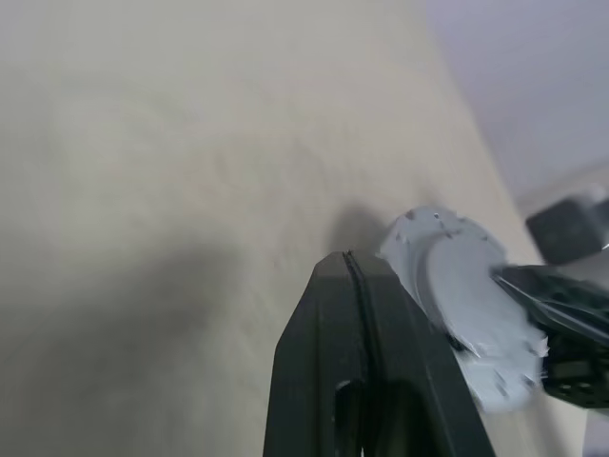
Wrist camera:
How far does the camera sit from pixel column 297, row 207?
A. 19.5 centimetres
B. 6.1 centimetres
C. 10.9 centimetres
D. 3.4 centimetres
A
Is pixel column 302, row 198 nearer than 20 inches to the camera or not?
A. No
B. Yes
B
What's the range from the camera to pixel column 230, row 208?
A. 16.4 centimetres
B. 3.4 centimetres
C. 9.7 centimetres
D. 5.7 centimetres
A
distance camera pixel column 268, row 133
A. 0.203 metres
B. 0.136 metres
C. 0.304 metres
A
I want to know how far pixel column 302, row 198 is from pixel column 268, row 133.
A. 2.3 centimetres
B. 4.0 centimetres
B
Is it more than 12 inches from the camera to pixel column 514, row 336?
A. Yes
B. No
B
